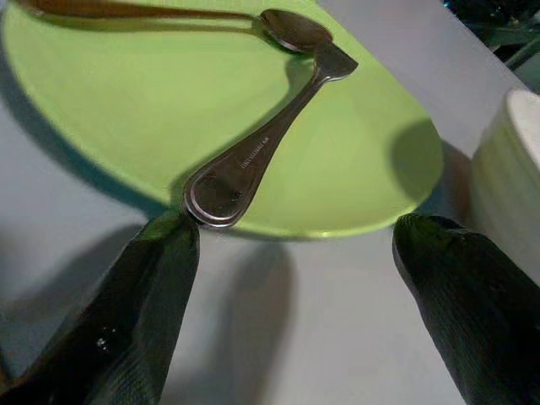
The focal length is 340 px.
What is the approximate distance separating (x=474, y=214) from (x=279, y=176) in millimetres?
113

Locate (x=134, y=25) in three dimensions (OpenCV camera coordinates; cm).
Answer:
(-5.7, -7.3, 14.5)

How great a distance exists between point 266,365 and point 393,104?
0.173 m

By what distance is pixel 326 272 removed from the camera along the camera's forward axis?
0.442 feet

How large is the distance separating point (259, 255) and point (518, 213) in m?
0.110

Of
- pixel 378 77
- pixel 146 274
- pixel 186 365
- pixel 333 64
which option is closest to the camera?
pixel 146 274

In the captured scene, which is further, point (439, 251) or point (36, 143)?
point (36, 143)

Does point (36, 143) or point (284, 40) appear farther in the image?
point (284, 40)

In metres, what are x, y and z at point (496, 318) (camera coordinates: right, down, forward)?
(0.041, 0.022, 0.061)

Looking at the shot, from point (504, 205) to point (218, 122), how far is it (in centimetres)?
13.1

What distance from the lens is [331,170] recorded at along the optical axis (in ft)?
0.515

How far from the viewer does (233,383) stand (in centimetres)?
9.8

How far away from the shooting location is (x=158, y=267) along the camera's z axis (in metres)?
0.070

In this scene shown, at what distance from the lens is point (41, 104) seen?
96 mm

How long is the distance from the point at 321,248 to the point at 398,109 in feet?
0.393

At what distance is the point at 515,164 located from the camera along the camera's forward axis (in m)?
0.143

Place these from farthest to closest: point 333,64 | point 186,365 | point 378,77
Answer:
point 378,77 > point 333,64 > point 186,365

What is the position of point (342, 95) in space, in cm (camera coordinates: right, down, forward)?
(4.4, -6.1, 20.4)

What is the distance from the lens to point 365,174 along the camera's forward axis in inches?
6.55

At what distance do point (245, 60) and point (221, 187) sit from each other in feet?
0.326

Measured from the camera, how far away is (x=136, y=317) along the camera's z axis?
60 mm

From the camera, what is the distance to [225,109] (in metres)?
0.151
